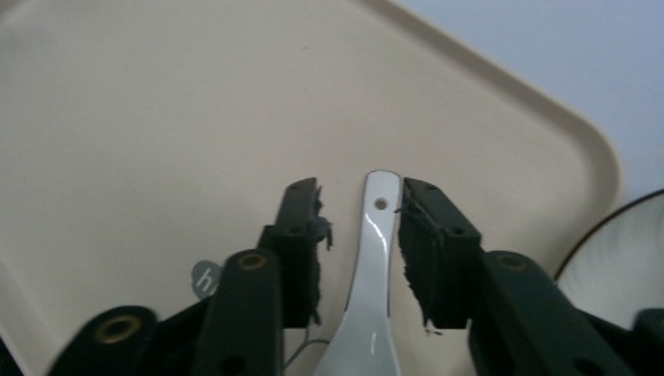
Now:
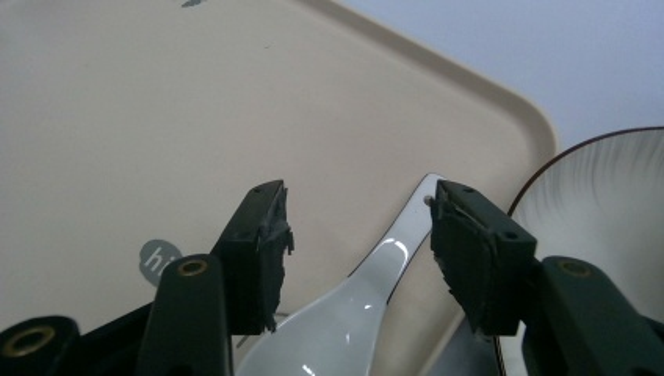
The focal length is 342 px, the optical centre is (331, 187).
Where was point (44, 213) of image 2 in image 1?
[103, 229]
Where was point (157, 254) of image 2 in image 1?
[207, 275]
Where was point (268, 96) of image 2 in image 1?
[308, 107]
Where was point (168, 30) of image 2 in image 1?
[203, 27]
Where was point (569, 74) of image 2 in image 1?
[648, 83]
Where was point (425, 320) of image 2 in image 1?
[461, 357]
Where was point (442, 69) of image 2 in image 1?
[497, 80]
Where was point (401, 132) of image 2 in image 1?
[447, 154]
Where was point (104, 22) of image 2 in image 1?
[138, 18]
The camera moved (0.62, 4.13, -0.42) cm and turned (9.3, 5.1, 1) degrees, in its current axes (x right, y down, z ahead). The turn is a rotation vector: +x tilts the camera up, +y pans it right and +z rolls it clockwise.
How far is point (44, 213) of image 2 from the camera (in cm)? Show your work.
Match in image 1: (103, 229)
Lens distortion: small
Without the rotation = (103, 229) rotated by (-9.3, -5.1, -1) degrees = (48, 297)
Disparity in y = 297 − 213 = 84 px
Pixels from centre = 297 − 187 = 110 px
Depth = (focal length × move down − pixels from centre × move ahead) / disparity = (342 × 4.13 − 110 × (-0.42)) / 84 = (1412.46 − (-46.2)) / 84 = 1458.66 / 84 = 17.4 cm
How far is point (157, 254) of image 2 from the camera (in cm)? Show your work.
Match in image 1: (207, 275)
Lens distortion: small
Without the rotation = (207, 275) rotated by (-9.3, -5.1, -1) degrees = (165, 345)
Disparity in y = 345 − 254 = 91 px
Pixels from centre = 345 − 187 = 158 px
Depth = (focal length × move down − pixels from centre × move ahead) / disparity = (342 × 4.13 − 158 × (-0.42)) / 91 = (1412.46 − (-66.36)) / 91 = 1478.82 / 91 = 16.3 cm
